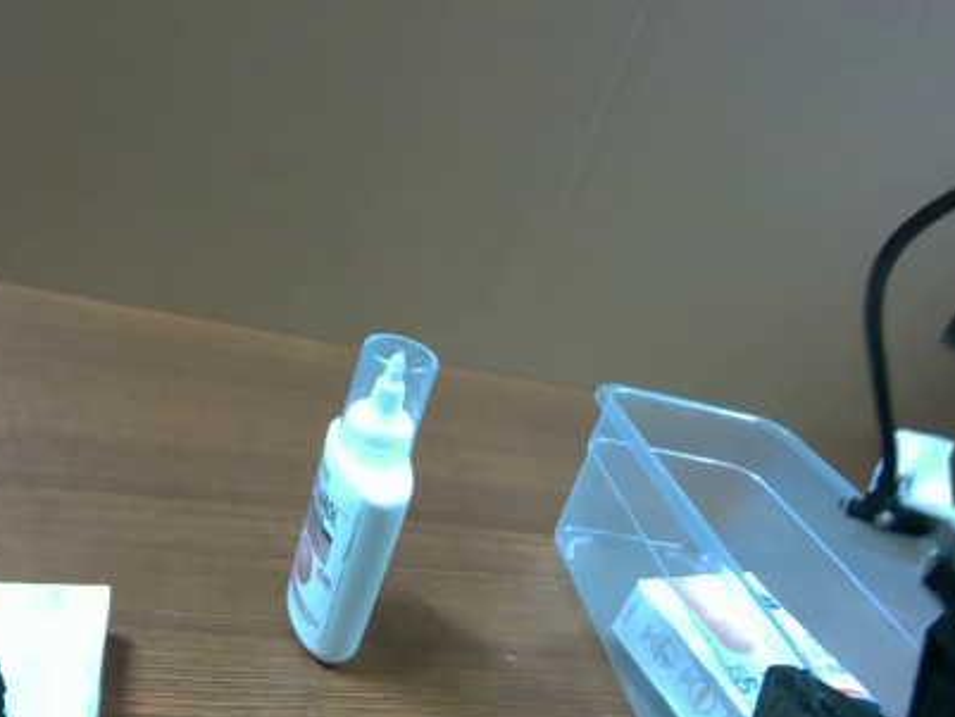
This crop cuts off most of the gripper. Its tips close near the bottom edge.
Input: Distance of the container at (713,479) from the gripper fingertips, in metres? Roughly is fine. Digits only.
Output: 0.43
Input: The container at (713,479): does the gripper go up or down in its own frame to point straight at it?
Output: down
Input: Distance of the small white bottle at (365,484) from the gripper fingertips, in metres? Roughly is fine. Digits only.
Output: 0.19
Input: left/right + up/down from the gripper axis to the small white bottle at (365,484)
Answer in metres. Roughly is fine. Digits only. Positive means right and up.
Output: (-0.01, -0.07)
